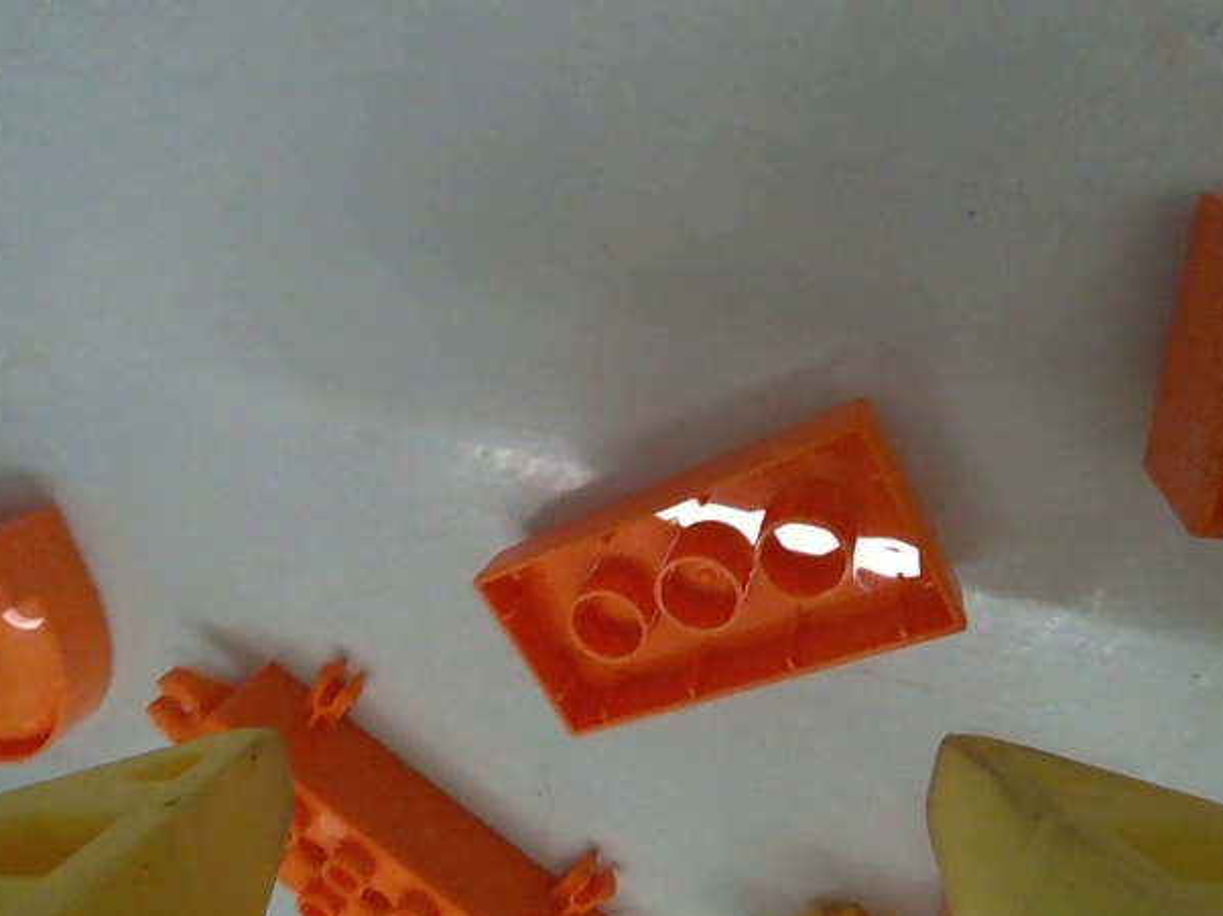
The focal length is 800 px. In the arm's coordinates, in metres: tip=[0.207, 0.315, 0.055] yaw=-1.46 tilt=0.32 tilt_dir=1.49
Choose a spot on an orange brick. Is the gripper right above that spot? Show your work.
Orange brick: at (726, 590)
Where the gripper would land: (674, 633)
Offset right in the picture ≈ 0.008 m
Offset up in the picture ≈ 0.009 m
Picture right, in the arm's axes = (cos(yaw), sin(yaw)) = (cos(-1.46), sin(-1.46)) = (0.111, -0.994)
Picture up, in the arm's axes = (-sin(yaw), cos(yaw)) = (0.994, 0.111)
Move = offset right · picture right + offset up · picture up = 0.008 · (0.111, -0.994) + 0.009 · (0.994, 0.111) = (0.010, -0.007) m
Goal = tip + move = (0.207, 0.315) + (0.010, -0.007) = (0.217, 0.308) m
Distance to move = √(0.010² + (-0.007)²) = 0.012 m
Lined up (within 0.02 m)? 0.012 < 0.02, so yes
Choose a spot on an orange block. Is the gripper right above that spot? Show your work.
Orange block: at (1203, 366)
Where the gripper would land: (674, 633)
Offset right in the picture ≈ 0.056 m
Offset up in the picture ≈ 0.048 m
Picture right, in the arm's axes = (cos(yaw), sin(yaw)) = (cos(-1.46), sin(-1.46)) = (0.111, -0.994)
Picture up, in the arm's axes = (-sin(yaw), cos(yaw)) = (0.994, 0.111)
Move = offset right · picture right + offset up · picture up = 0.056 · (0.111, -0.994) + 0.048 · (0.994, 0.111) = (0.054, -0.050) m
Goal = tip + move = (0.207, 0.315) + (0.054, -0.050) = (0.261, 0.265) m
Distance to move = √(0.054² + (-0.050)²) = 0.074 m
Lined up (within 0.02 m)? 0.074 ≥ 0.02, so no
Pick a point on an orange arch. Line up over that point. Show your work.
Orange arch: at (15, 640)
Where the gripper would land: (674, 633)
Offset right in the picture ≈ -0.145 m
Offset up in the picture ≈ -0.032 m
Picture right, in the arm's axes = (cos(yaw), sin(yaw)) = (cos(-1.46), sin(-1.46)) = (0.111, -0.994)
Picture up, in the arm's axes = (-sin(yaw), cos(yaw)) = (0.994, 0.111)
Move = offset right · picture right + offset up · picture up = -0.145 · (0.111, -0.994) + (-0.032) · (0.994, 0.111) = (-0.048, 0.141) m
Goal = tip + move = (0.207, 0.315) + (-0.048, 0.141) = (0.159, 0.456) m
Distance to move = √((-0.048)² + 0.141²) = 0.149 m
Lined up before moving (within 0.02 m)? 0.149 ≥ 0.02, so no
